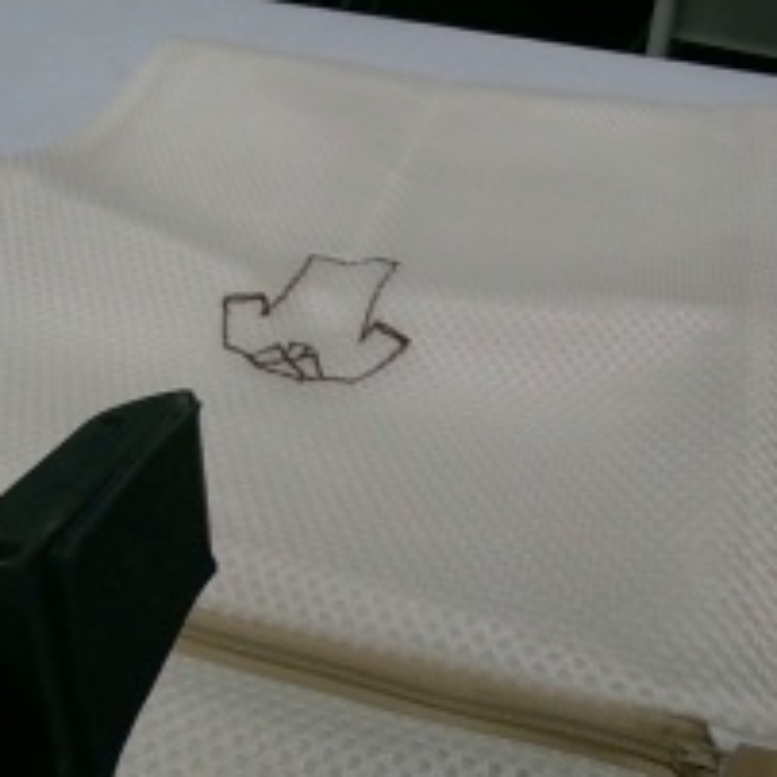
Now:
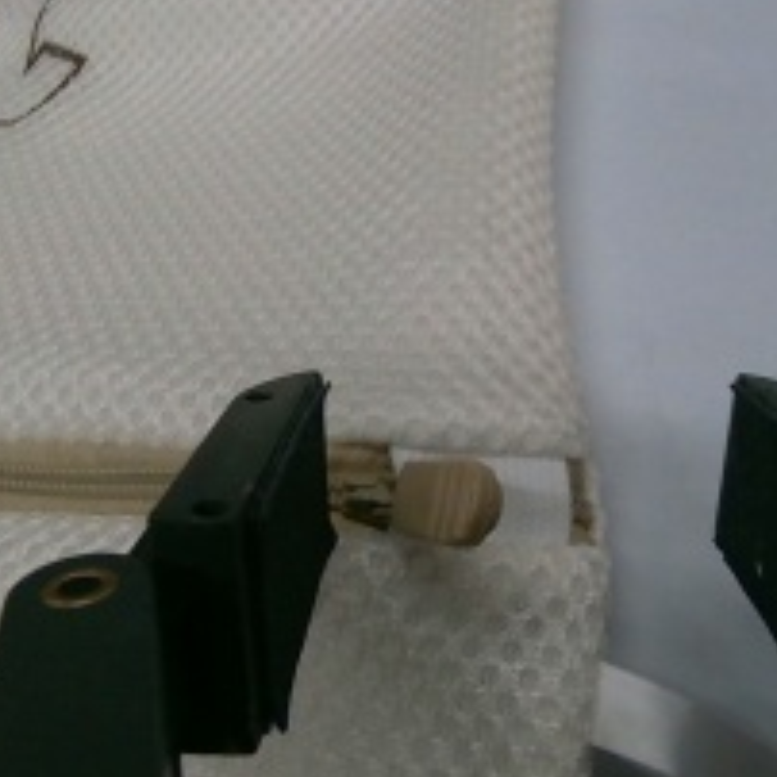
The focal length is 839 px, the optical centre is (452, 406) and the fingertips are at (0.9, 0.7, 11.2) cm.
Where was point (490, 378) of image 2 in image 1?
[775, 683]
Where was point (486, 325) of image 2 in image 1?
[768, 639]
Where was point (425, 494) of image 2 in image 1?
[763, 772]
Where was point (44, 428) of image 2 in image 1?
[433, 655]
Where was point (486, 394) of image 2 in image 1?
[774, 695]
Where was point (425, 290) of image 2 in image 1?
[721, 603]
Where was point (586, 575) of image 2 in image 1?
out of view
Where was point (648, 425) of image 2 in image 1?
out of view
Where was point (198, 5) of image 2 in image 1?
[504, 319]
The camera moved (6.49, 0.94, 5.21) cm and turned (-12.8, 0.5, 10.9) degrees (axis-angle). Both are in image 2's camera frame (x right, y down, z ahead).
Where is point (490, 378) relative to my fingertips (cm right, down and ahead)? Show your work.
Same point in image 1: (775, 683)
Lens distortion: small
Without the rotation = (775, 683) rotated by (12.8, -0.5, -10.9) degrees = (782, 425)
Shift in x = 782 - 490 = 292 px
Pixels from centre = 782 - 452 = 330 px
Depth = (focal length × move right - pixels from centre × move ahead) / shift = (839 × 6.49 - 330 × 5.21) / 292 = (5445.11 - 1719.3) / 292 = 3725.81 / 292 = 12.8 cm
Right of the camera = (x - centre x) × depth / focal length = (490 - 452) × 12.8 / 839 = 0.6 cm
Down from the camera = (y - centre y) × depth / focal length = (378 - 406) × 12.8 / 839 = -0.4 cm
From the fingertips = (right, down, depth) - fingertips = (0.6, -0.4, 12.8) - (0.9, 0.7, 11.2) = (-0.3, -1.1, 1.6) cm
Between the fingers? no
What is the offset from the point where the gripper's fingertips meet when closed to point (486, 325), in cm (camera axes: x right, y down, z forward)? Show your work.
Same point in image 1: (768, 639)
Lens distortion: small
Without the rotation = (768, 639) rotated by (12.8, -0.5, -10.9) degrees = (771, 386)
Shift in x = 771 - 486 = 285 px
Pixels from centre = 771 - 452 = 319 px
Depth = (focal length × move right - pixels from centre × move ahead) / shift = (839 × 6.49 - 319 × 5.21) / 285 = (5445.11 - 1661.99) / 285 = 3783.12 / 285 = 13.3 cm
Right of the camera = (x - centre x) × depth / focal length = (486 - 452) × 13.3 / 839 = 0.5 cm
Down from the camera = (y - centre y) × depth / focal length = (325 - 406) × 13.3 / 839 = -1.3 cm
From the fingertips = (right, down, depth) - fingertips = (0.5, -1.3, 13.3) - (0.9, 0.7, 11.2) = (-0.4, -2.0, 2.1) cm
Between the fingers? no
